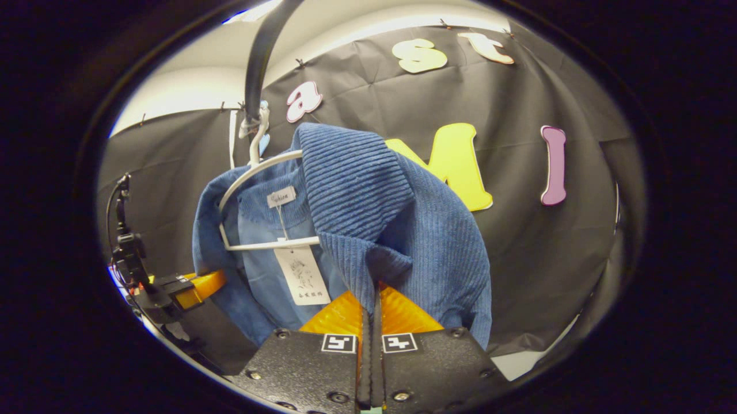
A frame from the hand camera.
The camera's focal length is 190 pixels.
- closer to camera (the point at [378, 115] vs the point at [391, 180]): the point at [391, 180]
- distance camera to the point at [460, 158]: 18.2 inches
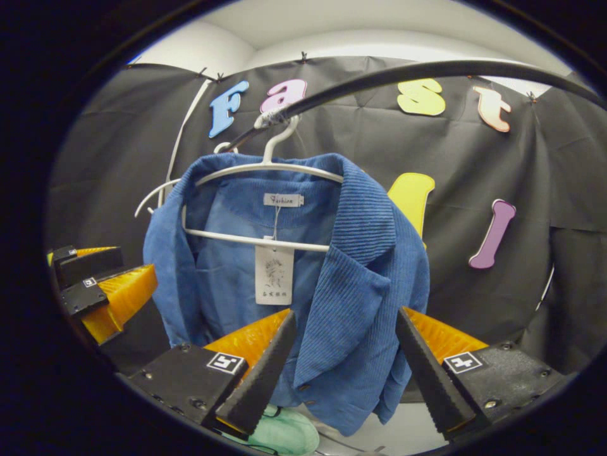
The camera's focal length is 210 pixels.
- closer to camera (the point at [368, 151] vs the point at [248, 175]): the point at [248, 175]
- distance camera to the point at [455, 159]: 20.1 inches
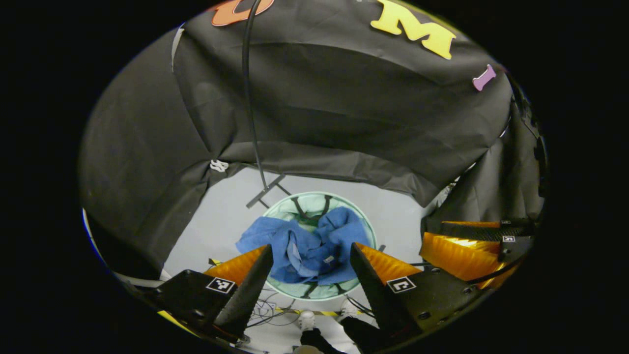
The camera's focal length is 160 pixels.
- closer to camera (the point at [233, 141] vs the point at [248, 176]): the point at [233, 141]
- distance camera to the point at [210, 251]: 23.0 inches
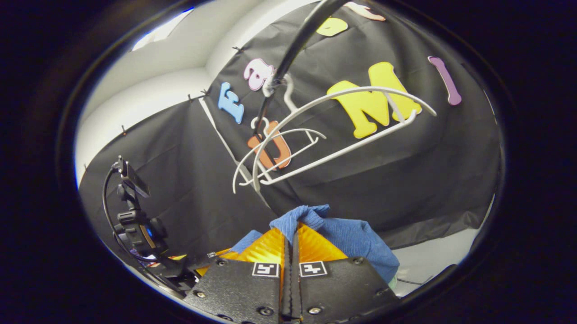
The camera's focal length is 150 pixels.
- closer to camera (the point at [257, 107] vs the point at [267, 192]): the point at [257, 107]
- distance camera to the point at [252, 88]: 28.6 inches
